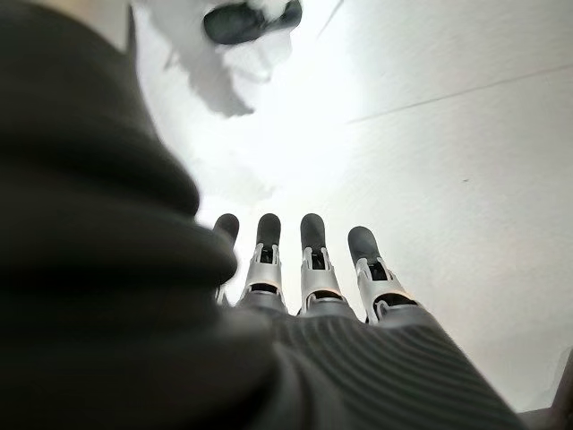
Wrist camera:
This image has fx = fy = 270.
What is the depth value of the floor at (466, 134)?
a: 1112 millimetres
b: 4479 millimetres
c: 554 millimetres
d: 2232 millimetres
c
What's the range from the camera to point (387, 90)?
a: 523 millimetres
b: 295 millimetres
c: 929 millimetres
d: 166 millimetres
a
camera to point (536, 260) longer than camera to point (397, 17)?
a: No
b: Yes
b
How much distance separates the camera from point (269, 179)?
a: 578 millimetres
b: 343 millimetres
a
